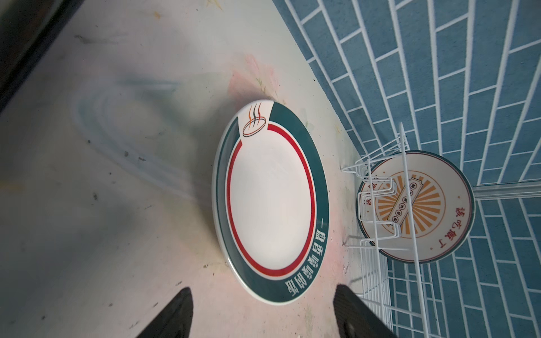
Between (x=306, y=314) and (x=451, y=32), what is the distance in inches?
17.12

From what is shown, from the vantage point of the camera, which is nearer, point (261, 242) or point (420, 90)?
point (261, 242)

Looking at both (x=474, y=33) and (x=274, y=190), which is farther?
(x=474, y=33)

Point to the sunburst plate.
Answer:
(416,205)

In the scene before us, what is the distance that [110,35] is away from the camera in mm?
121

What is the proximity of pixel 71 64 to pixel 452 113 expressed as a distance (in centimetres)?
58.0

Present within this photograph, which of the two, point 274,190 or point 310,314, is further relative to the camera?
point 310,314

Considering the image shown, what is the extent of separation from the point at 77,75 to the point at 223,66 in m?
0.115

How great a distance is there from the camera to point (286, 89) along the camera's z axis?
0.277 metres

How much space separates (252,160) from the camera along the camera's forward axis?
0.203 m

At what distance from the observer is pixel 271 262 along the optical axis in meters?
0.205

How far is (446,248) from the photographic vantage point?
31.2cm

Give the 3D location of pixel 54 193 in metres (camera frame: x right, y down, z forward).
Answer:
(-0.106, 0.006, 0.095)

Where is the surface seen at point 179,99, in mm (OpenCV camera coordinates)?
(-67, -60, 150)

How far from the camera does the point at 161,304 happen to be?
0.125 metres

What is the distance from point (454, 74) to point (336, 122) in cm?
20.0

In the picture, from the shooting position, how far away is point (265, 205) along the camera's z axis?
211mm

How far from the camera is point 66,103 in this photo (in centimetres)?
10.2
